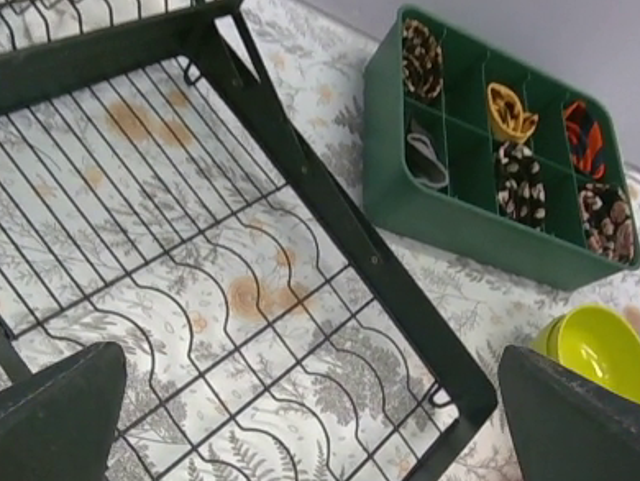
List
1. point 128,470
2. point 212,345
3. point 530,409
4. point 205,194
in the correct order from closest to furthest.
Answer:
point 530,409, point 128,470, point 212,345, point 205,194

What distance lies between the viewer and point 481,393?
524 mm

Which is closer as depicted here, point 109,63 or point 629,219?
point 109,63

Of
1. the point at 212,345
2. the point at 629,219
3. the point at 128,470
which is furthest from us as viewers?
the point at 629,219

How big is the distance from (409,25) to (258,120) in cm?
21.7

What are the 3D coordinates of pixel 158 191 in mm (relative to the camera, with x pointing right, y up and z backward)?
(-132, 40, -529)

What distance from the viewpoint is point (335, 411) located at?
514 millimetres

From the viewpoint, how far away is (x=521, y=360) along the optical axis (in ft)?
0.444

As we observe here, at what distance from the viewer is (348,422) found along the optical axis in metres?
0.515

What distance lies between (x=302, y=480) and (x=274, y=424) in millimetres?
46

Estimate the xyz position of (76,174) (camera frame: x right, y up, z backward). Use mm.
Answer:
(-189, 51, -501)

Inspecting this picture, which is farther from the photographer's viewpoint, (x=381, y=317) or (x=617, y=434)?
(x=381, y=317)

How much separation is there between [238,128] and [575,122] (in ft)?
1.376

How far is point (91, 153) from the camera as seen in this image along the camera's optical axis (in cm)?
51.6

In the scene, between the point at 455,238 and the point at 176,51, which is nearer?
the point at 176,51

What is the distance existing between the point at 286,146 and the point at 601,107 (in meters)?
0.433

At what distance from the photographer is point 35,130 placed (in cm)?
50.2

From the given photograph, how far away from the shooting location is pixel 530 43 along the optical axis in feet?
2.548

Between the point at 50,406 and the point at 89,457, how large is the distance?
0.023m

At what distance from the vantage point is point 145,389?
0.449 metres

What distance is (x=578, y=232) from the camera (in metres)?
0.678

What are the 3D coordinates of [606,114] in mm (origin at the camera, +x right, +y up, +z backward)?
(340, 149, -772)
